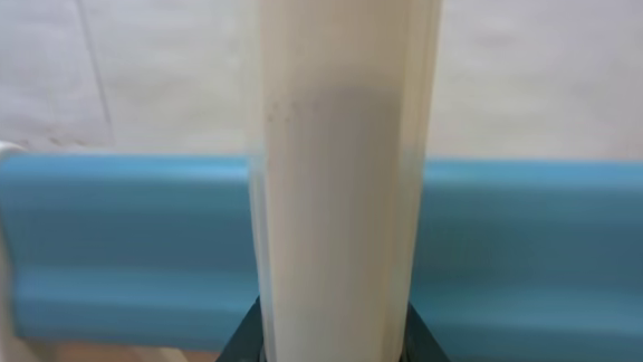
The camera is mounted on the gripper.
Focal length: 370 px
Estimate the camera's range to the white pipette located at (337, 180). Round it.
5 centimetres
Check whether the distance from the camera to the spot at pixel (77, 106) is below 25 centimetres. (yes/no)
no
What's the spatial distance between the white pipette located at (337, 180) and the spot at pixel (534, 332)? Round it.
11 centimetres
